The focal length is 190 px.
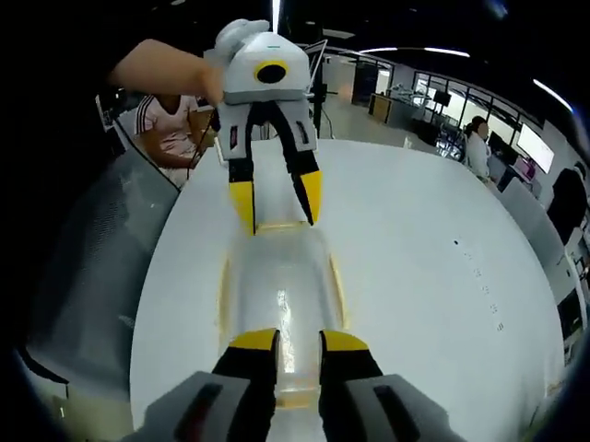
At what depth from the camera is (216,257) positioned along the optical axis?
10.88 inches

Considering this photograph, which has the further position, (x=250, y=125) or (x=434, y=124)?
(x=434, y=124)

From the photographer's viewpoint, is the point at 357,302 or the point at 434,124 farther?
the point at 434,124

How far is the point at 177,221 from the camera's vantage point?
325mm

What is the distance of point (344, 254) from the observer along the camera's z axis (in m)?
0.29

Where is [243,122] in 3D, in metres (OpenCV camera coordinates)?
(-0.048, -0.104, 0.153)

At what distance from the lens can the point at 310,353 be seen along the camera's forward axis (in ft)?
0.63

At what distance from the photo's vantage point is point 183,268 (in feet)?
0.85

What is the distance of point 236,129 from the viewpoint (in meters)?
0.15

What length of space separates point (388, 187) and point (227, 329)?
440mm

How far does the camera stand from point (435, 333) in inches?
7.62

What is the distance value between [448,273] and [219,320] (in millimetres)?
367

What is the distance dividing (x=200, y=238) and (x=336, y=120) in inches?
142.56

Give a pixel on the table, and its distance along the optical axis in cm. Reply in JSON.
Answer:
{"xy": [416, 258], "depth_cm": 28.3}

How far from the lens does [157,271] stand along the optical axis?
0.821ft

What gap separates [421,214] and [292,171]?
33.0 cm

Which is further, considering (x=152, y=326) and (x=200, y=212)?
(x=200, y=212)

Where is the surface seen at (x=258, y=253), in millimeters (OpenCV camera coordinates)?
(-55, 28, 283)

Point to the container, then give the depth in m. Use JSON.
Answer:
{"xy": [279, 296], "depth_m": 0.240}
